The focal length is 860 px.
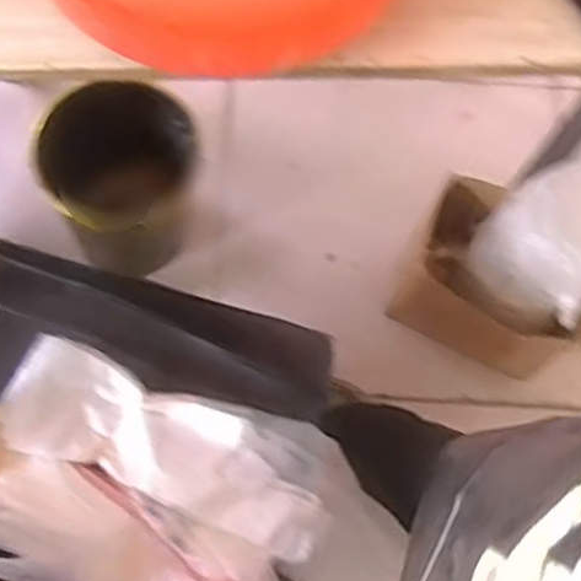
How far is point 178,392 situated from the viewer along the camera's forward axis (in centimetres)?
87.9

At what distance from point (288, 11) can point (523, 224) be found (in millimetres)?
644

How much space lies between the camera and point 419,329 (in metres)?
1.403

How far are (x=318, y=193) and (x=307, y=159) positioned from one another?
61 mm

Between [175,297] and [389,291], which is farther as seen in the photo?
[389,291]

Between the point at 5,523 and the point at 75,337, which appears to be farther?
the point at 75,337

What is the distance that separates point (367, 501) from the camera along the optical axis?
88.0 centimetres

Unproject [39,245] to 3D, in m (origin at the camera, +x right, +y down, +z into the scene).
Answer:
(-0.416, -0.075, 1.408)

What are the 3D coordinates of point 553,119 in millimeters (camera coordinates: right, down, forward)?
(453, -295, 1504)

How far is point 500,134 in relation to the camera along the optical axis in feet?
4.987

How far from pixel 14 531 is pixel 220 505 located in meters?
0.184

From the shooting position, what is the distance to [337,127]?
1461 millimetres

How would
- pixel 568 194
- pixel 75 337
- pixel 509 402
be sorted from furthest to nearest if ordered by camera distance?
1. pixel 509 402
2. pixel 568 194
3. pixel 75 337

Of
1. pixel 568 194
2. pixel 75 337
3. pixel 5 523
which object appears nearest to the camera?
pixel 5 523

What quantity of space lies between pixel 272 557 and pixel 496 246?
1.825 ft

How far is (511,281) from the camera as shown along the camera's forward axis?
3.809 feet

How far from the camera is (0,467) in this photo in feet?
2.656

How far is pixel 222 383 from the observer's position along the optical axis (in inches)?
35.28

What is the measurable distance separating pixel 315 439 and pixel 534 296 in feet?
1.387

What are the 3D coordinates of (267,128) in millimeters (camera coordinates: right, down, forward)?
(-39, -271, 1431)

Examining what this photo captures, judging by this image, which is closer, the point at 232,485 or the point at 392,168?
the point at 232,485

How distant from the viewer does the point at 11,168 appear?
4.509 feet

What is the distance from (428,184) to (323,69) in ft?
2.571
